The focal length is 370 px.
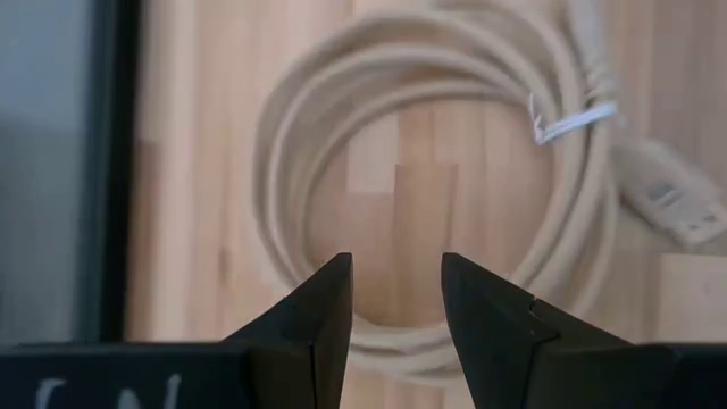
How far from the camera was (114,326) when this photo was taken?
0.683 ft

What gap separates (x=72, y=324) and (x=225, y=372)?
0.235 meters

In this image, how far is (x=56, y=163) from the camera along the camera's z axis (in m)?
0.224

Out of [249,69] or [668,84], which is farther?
[249,69]

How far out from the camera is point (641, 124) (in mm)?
129

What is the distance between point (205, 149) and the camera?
197 millimetres

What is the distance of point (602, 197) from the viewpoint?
119 mm

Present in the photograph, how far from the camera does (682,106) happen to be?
0.411 feet

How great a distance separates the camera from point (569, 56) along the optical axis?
4.79 inches

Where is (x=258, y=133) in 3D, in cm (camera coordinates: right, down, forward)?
(-4.6, -3.2, 15.6)

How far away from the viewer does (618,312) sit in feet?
0.428

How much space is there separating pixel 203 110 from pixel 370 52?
0.340ft

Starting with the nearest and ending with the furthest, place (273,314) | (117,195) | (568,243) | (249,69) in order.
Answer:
(273,314), (568,243), (249,69), (117,195)

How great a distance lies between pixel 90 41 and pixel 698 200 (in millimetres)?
299

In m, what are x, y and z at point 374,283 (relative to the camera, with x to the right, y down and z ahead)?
(0.003, 0.033, 0.162)

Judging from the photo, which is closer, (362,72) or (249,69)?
(362,72)

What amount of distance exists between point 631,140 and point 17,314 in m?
0.349

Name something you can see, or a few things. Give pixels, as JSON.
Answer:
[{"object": "coiled white USB cable", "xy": [298, 114]}]
